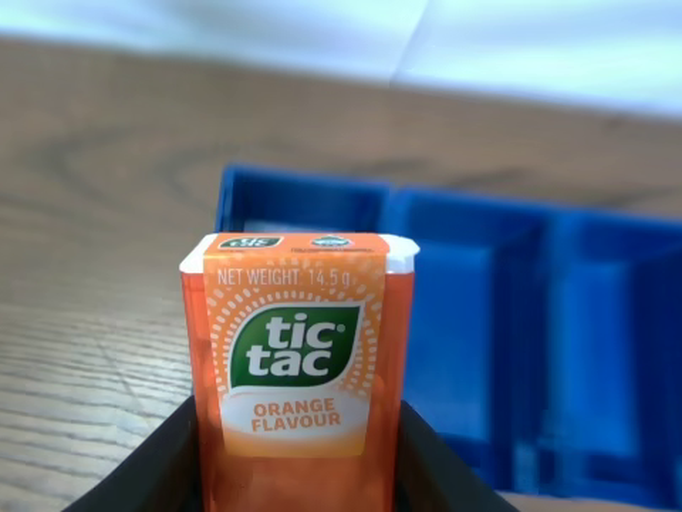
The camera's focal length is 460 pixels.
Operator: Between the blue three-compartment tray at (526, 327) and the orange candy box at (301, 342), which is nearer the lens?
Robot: orange candy box
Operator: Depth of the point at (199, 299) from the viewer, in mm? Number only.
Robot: 72
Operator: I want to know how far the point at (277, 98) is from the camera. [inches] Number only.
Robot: 14.6
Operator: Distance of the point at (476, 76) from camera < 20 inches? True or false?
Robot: True.
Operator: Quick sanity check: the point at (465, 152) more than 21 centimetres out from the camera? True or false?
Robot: True.
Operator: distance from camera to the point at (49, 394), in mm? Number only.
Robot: 286
